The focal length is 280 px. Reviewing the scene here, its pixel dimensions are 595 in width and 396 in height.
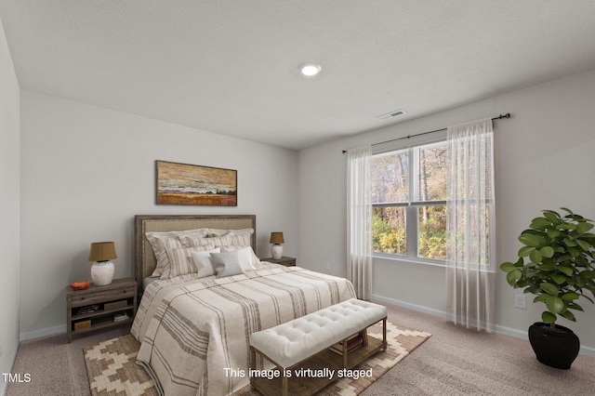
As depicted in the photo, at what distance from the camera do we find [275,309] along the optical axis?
241 cm

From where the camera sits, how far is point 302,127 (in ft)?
13.6

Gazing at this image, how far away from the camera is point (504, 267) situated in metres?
2.56

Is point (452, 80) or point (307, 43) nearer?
point (307, 43)

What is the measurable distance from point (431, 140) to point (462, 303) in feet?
6.57

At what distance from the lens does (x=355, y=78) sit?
2.64 meters

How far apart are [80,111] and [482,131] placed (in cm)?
457

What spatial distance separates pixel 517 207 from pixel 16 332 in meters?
5.03

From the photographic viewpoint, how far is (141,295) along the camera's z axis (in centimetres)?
335

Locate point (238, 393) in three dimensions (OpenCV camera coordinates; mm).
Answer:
(-424, 1405, 1983)

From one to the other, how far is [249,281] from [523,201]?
298cm

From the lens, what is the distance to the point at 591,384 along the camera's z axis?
2072mm

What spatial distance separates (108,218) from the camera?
3330mm

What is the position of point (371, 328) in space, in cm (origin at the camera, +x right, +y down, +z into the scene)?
(82, 146, 308)

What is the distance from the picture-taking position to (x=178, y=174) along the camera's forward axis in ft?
12.8

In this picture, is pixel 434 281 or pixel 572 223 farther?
pixel 434 281

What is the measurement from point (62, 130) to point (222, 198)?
2065mm

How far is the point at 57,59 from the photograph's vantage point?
2.31 meters

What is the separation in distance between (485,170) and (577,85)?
3.40 feet

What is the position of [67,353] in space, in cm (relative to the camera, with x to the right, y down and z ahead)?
(-211, 143, 253)

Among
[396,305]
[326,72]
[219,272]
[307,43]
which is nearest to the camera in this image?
[307,43]

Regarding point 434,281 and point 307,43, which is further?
point 434,281

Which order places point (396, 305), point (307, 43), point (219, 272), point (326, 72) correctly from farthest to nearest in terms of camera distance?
point (396, 305), point (219, 272), point (326, 72), point (307, 43)
